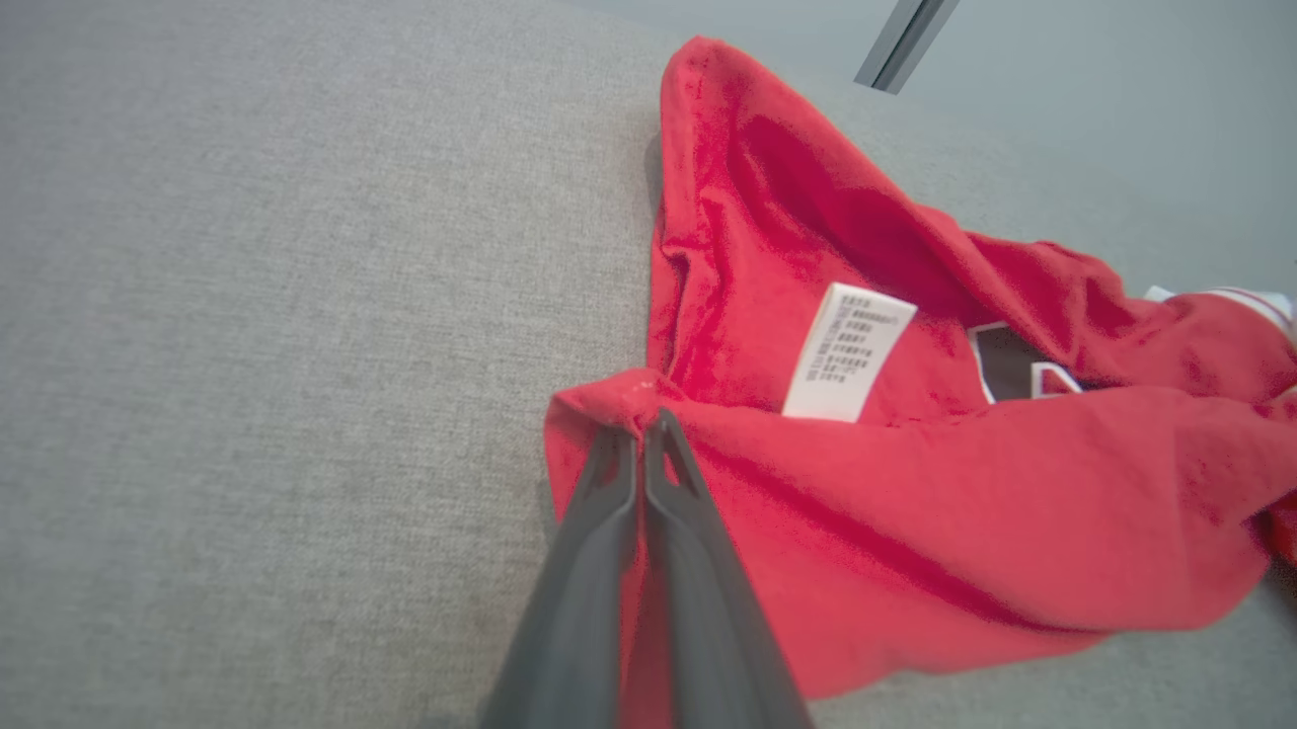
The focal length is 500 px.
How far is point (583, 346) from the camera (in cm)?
15.0
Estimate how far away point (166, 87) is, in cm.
17.0
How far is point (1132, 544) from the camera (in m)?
0.138
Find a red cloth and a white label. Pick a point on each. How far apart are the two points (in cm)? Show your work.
Red cloth: pixel (966, 533), depth ≈ 12.8 cm
White label: pixel (862, 317), depth ≈ 11.3 cm
Offset in the image plane ≈ 6.4 cm
Depth offset = 12.8 - 11.3 = 1.5 cm
Total distance = √(offset in the image plane² + depth offset²) = √(6.4² + 1.5²) = 6.6 cm
